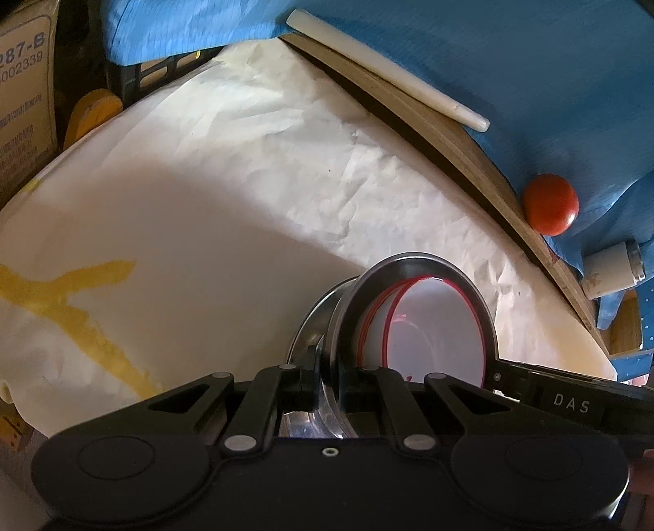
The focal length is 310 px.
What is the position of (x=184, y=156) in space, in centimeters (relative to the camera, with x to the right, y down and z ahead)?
(-11.1, -9.3, 20.3)

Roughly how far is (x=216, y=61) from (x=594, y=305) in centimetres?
61.2

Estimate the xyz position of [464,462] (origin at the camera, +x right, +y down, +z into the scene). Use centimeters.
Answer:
(2.7, 3.7, 4.9)

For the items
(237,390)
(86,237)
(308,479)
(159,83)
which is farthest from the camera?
(159,83)

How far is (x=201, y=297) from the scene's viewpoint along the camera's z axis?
0.616 feet

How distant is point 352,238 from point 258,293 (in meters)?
0.096

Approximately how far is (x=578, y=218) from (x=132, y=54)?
50.7 centimetres

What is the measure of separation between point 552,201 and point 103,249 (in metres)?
0.408

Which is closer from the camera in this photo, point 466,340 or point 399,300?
point 399,300

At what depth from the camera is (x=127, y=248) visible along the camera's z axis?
0.548 ft

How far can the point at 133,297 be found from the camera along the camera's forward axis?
16.4cm

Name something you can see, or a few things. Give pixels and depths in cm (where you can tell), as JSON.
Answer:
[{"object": "white stick", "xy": [384, 70], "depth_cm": 23.8}, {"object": "red tomato", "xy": [551, 204], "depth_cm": 26.8}, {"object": "white cylinder", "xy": [609, 274]}]

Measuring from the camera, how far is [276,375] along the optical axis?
0.313 feet

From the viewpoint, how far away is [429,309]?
0.551ft

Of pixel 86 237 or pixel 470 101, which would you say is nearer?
pixel 86 237

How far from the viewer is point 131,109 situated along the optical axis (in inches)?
6.55

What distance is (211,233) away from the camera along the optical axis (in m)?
0.202

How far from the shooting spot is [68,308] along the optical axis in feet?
0.445
